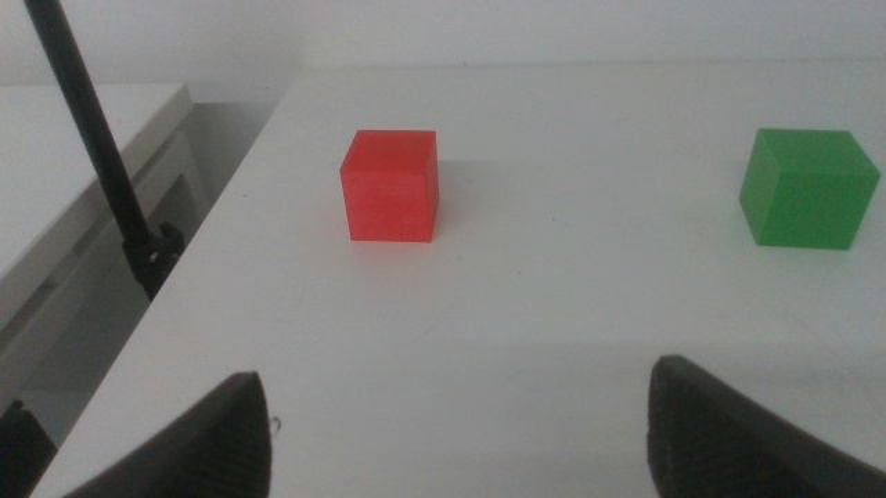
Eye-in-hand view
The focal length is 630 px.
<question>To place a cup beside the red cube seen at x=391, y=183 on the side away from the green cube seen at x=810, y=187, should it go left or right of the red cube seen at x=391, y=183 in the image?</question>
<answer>left</answer>
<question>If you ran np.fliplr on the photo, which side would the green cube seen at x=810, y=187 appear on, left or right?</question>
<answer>left</answer>
